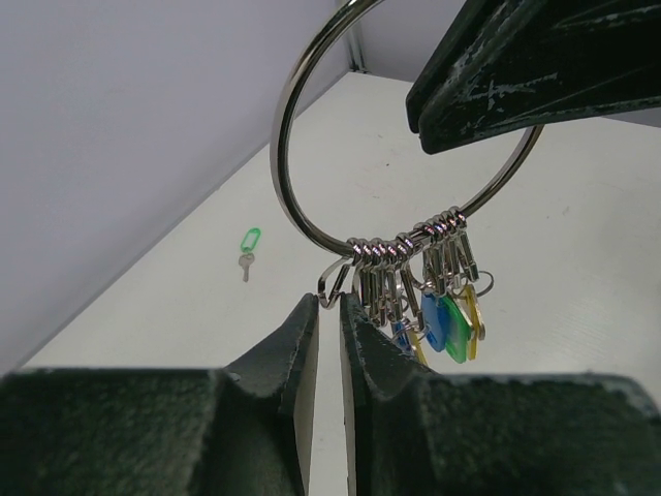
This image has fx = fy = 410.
Need the farther of the spot at pixel [229, 174] and the spot at pixel [98, 113] from the camera.
=> The spot at pixel [229, 174] lies farther out.
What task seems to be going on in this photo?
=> A gripper seems to be handling clips with tagged keys on a large metal hoop.
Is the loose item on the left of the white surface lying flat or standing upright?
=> lying flat
How far apart, point to point, are the green tag at [246, 248] and the spot at pixel [566, 339]?
=> About 44.7 centimeters apart.
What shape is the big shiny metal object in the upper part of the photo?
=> a round ring
Check the photo: how much farther is the green tag at [246, 248] than the spot at pixel [566, 339]?
=> About 20.6 centimeters further away.
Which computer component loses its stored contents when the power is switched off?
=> RAM
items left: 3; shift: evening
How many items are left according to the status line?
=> 3 items
